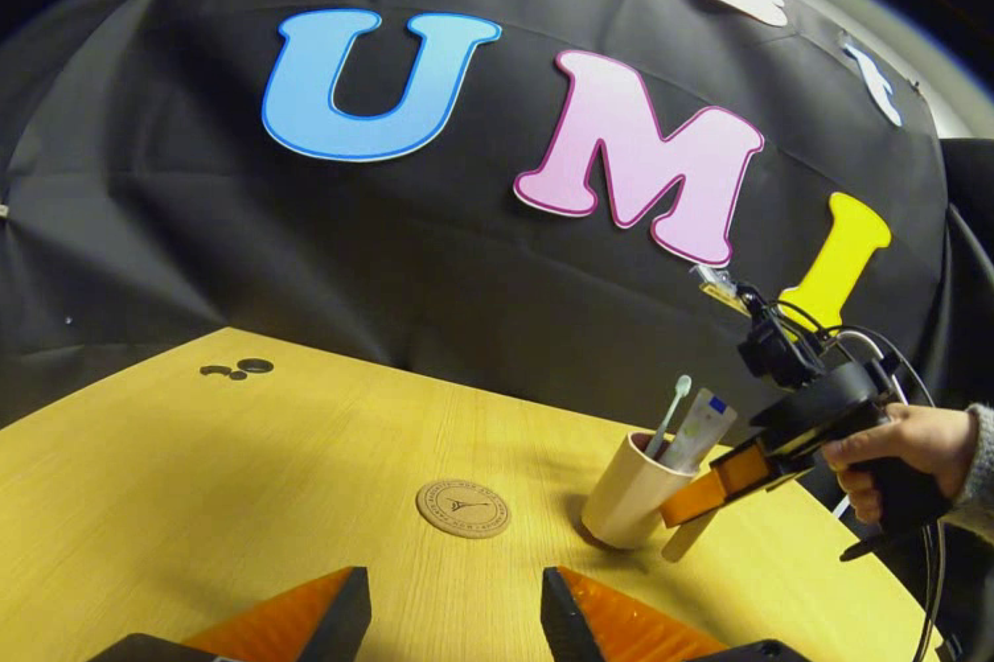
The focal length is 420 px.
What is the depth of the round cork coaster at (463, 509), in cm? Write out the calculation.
Real span ≈ 9.0 cm
Edge pixels: (415, 497), (509, 520)
Span in the image = √((509 - 415)² + (520 - 497)²) = 97 px
Depth = focal length · real span / span in the image = 420 · 9.0 / 97 = 39.0 cm
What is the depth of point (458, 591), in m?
0.272
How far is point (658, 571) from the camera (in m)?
0.332
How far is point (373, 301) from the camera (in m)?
0.636
